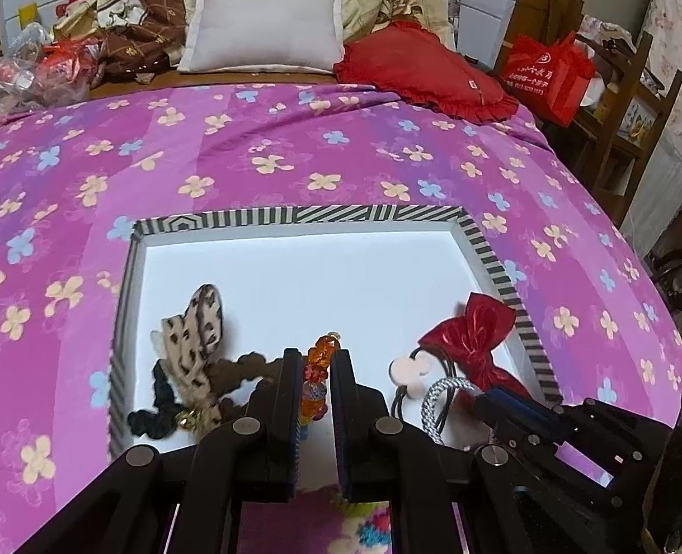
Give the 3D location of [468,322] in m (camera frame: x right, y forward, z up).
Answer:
(0.108, 0.276, -0.038)

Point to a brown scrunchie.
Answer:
(239, 372)

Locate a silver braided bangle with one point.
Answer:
(432, 399)

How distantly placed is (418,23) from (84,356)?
107.5 cm

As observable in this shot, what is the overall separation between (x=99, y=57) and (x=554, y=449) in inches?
39.91

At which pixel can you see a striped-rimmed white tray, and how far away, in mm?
(374, 216), 333 mm

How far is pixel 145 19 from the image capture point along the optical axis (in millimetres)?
559

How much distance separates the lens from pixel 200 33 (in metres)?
0.63

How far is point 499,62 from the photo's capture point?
107.4 cm

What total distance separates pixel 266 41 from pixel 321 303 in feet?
2.33

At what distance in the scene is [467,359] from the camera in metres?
0.26

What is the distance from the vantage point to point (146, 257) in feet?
0.92

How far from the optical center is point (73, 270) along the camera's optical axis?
256 millimetres

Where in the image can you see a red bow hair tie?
(478,339)

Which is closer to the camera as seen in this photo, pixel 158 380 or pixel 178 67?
pixel 158 380

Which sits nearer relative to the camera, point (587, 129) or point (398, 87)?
point (398, 87)

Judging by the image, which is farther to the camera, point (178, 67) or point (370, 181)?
point (178, 67)

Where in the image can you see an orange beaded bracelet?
(318,378)

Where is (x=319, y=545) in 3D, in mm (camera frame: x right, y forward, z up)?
(-10, 172, -173)

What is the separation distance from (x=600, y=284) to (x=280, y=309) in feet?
1.45

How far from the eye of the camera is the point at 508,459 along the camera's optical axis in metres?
0.06

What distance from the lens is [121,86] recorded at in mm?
595
